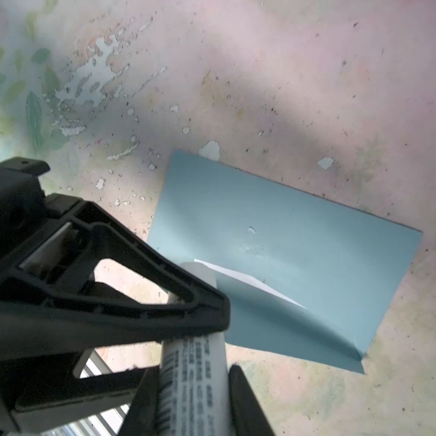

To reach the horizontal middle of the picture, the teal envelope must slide left.
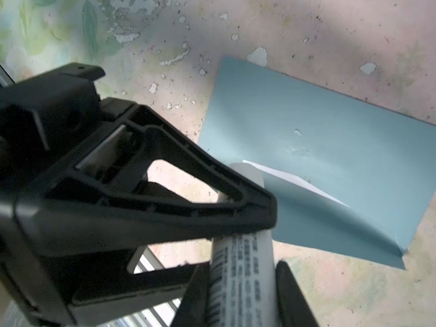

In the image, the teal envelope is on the right.
